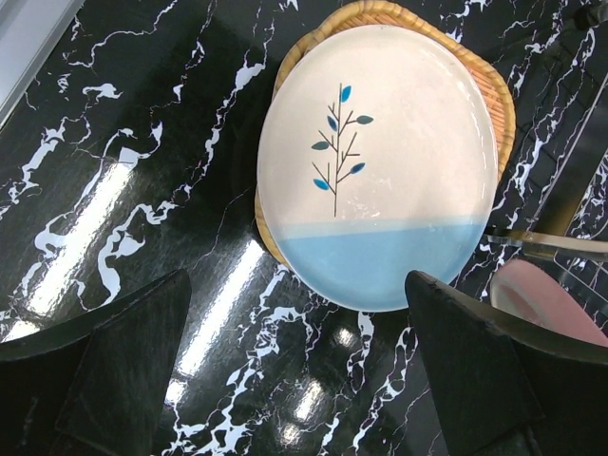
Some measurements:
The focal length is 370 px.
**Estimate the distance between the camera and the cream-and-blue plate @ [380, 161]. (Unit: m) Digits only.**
0.272

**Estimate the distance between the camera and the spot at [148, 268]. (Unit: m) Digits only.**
0.278

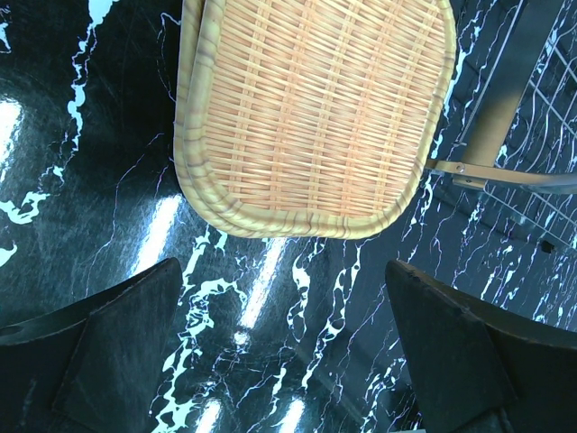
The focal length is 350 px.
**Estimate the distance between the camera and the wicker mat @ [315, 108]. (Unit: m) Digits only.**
0.250

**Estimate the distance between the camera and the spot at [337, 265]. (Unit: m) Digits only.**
0.333

